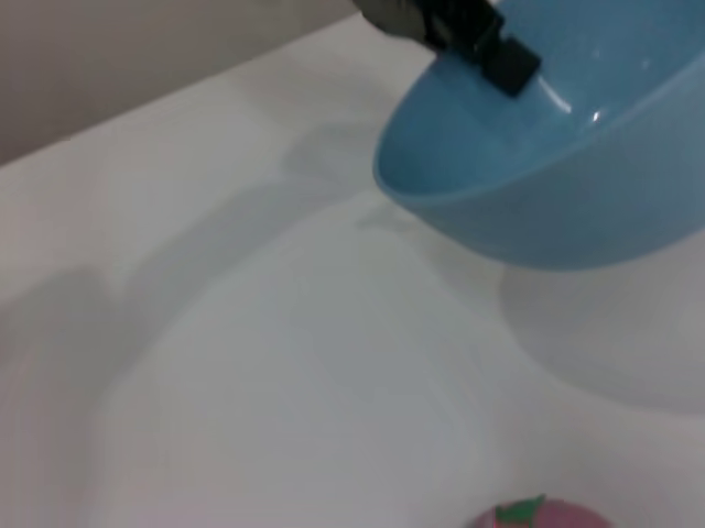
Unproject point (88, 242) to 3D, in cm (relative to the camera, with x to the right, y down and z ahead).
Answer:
(-20.4, -1.7, 50.5)

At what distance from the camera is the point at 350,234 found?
0.429 meters

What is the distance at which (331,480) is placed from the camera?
1.043 ft

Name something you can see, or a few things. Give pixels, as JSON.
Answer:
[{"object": "bowl", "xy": [573, 187]}]

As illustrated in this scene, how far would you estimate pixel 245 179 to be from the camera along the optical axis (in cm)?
50.0

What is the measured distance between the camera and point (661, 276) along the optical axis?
34.0 cm

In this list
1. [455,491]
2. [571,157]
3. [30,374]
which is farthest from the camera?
[30,374]

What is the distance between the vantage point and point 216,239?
1.525 ft

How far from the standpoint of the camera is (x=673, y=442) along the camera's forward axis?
0.917 ft

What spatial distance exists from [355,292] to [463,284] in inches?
2.54

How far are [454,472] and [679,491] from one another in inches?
3.57

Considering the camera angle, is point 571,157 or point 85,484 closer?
point 571,157

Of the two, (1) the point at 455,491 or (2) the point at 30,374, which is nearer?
(1) the point at 455,491

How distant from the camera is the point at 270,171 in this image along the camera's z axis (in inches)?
19.61

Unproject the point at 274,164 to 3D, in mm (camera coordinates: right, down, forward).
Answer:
(-64, -76, 502)

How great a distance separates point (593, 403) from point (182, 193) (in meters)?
0.340

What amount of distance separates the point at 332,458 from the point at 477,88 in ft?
0.668

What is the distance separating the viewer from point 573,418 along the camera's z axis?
0.989 feet
